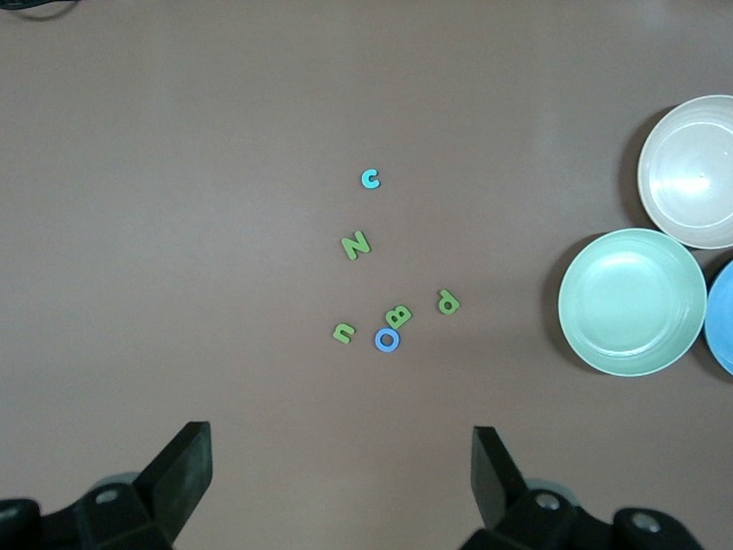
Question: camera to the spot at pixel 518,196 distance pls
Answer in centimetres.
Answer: Maybe 60.0 centimetres.

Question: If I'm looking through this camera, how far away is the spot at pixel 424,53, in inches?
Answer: It's about 23.1 inches away.

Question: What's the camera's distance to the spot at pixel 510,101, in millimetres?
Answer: It's about 591 millimetres away.

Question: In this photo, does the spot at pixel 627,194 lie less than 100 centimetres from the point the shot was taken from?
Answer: Yes

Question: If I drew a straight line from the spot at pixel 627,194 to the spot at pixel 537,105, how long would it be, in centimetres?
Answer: It comes to 17.1 centimetres.

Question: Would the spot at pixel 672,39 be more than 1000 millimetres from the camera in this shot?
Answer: No

